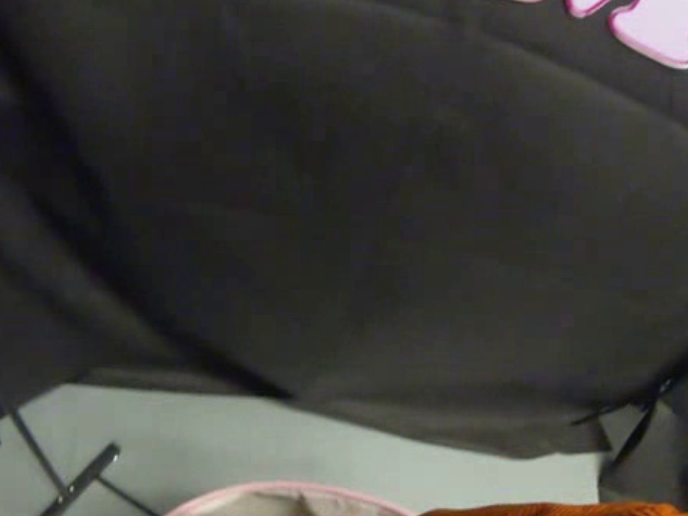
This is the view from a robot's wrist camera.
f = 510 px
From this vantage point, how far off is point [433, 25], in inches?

About 18.4 in.

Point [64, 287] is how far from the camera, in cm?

About 73.6 cm.

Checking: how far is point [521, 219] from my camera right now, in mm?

About 625 mm.

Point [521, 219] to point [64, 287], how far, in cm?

About 71.5 cm.

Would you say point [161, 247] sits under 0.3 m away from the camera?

No.

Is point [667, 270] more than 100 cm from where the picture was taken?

No.

